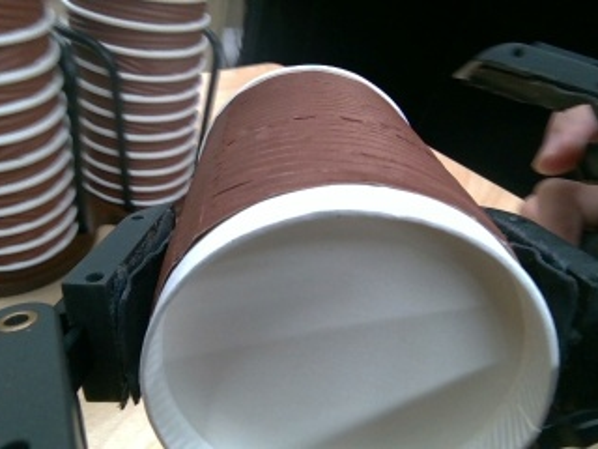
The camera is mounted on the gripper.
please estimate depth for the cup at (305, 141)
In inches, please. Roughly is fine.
3in or so.
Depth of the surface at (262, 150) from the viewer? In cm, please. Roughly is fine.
8cm from the camera.
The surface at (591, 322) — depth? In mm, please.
The camera is 71mm from the surface at (591, 322).
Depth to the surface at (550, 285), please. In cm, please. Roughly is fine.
Estimated at 8cm.
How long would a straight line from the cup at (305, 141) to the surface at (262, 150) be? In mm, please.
Somewhere around 9mm.
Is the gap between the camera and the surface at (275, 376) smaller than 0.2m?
Yes.
